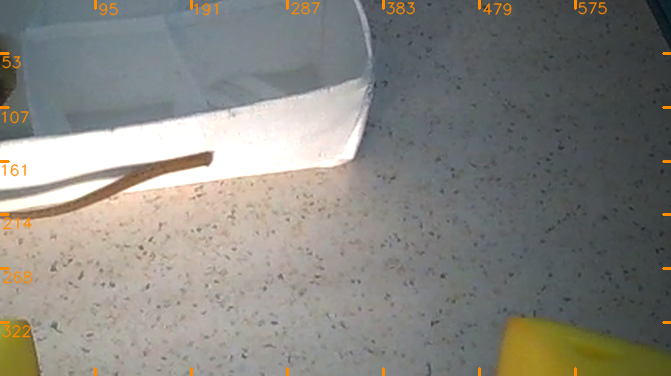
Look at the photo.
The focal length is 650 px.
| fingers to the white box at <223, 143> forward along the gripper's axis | 7.8 inches |
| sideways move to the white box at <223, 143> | 0.7 inches left |
